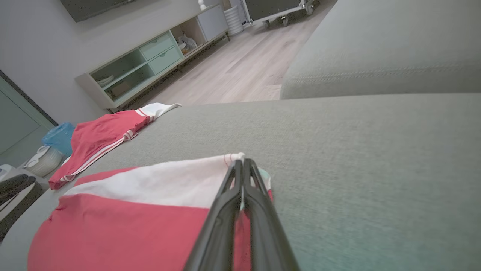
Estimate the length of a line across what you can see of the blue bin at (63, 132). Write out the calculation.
True size ≈ 25.0 cm
Edge pixels: (55, 149), (69, 122)
Apparent size = sqrt((69 - 55)^2 + (149 - 122)^2) = 30 px
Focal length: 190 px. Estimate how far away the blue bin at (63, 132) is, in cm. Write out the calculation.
Depth = focal length * true size / apparent size = 190 * 25.0 / 30 = 158.3 cm
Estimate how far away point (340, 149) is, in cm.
18.4
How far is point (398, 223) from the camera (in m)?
0.122
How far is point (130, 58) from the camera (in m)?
1.996
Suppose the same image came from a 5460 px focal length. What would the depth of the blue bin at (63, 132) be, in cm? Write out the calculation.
Depth = focal length * true size / apparent size = 5460 * 25.0 / 30 = 4550.0 cm
